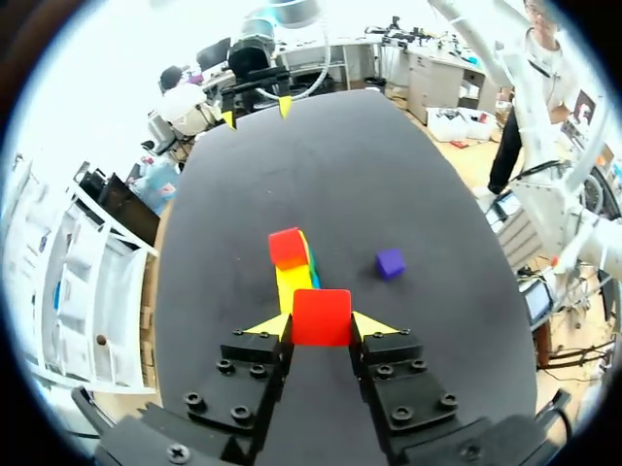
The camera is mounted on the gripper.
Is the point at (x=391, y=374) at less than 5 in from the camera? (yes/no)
yes
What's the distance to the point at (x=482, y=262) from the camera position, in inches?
The point at (x=482, y=262) sits about 10.3 in away.
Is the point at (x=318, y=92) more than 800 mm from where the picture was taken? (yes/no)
yes
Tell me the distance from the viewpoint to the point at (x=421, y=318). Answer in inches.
9.6 in, roughly.
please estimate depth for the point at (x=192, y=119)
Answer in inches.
55.8 in.
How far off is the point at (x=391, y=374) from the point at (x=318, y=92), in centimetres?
Around 275.6 cm, point to point.
